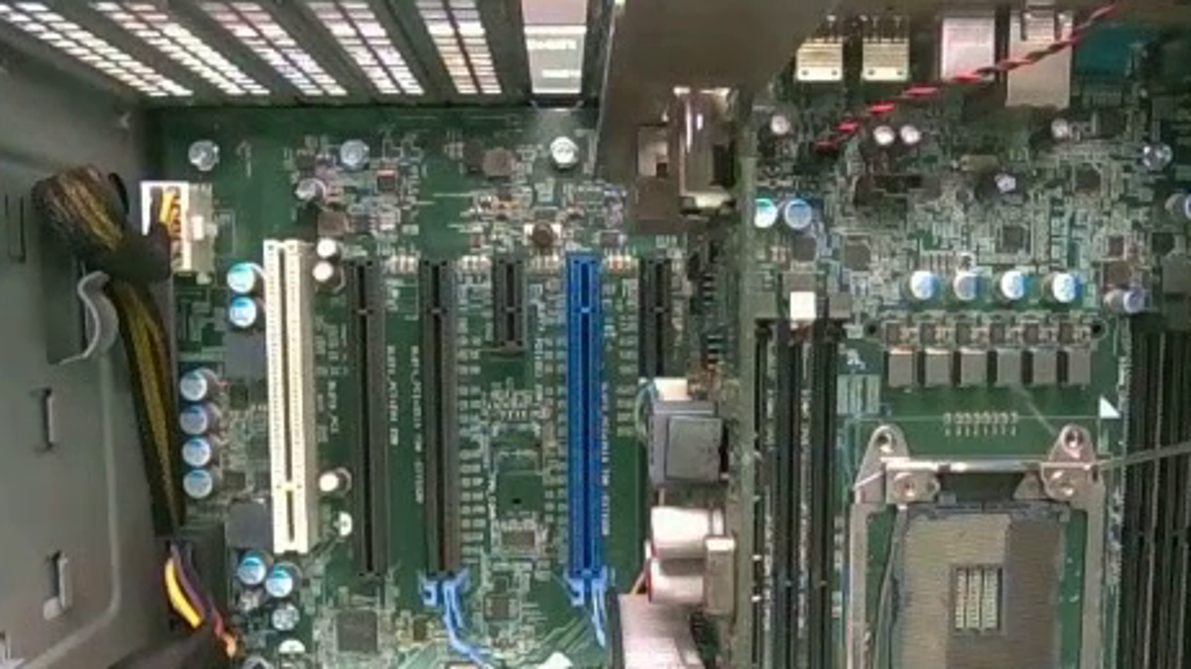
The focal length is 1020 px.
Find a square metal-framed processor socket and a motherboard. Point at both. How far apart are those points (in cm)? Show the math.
Square metal-framed processor socket: pixel (972, 597), depth ~ 30.0 cm
Motherboard: pixel (993, 298), depth ~ 29.2 cm
Offset across the image ~ 8.8 cm
Depth offset = 30.0 - 29.2 = 0.8 cm
Straight-line distance = sqrt(offset across the image**2 + depth offset**2) = sqrt(8.8**2 + 0.8**2) = 8.8 cm
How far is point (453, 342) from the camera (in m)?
0.288
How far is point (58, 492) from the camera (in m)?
0.237
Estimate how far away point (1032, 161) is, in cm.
29.0
